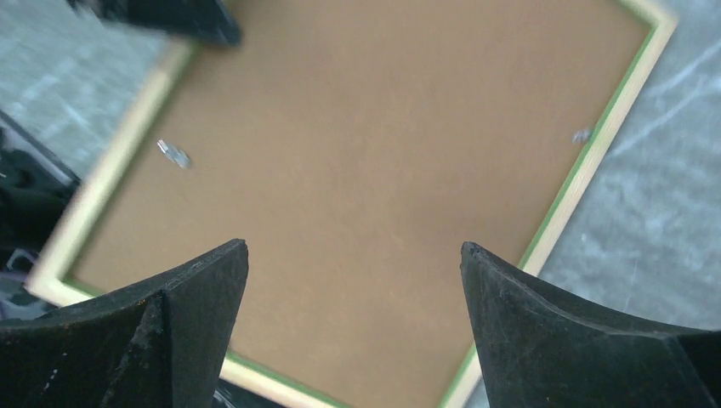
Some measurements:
(1) Tell me the sideways offset of the brown backing board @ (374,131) relative to the end effector.
Solution: Right: 11mm.
(2) How deep is the small metal clip @ (173,153) relative to the fingertips, in the gripper's pointing direction?
Solution: 117mm.
(3) Must the end effector translate rightward to align with the small metal clip @ (173,153)?
Solution: Nope.
